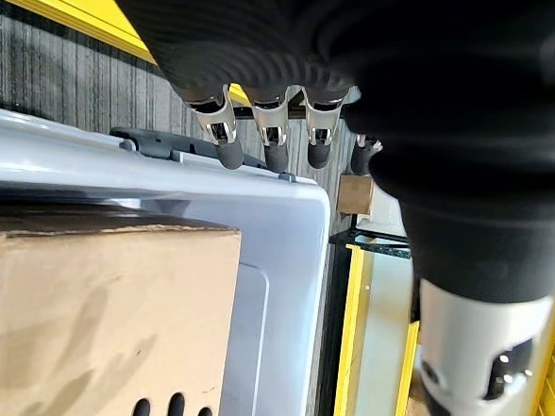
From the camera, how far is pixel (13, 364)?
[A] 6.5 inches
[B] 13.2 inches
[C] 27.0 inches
A

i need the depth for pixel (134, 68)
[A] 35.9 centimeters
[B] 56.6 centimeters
B

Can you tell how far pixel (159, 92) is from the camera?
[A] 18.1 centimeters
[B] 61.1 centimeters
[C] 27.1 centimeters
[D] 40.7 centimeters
B

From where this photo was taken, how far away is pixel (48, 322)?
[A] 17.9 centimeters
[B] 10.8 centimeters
A

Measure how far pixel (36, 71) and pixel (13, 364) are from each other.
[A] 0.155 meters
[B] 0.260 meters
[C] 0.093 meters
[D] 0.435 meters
D

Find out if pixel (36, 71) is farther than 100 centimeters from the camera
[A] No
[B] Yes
A

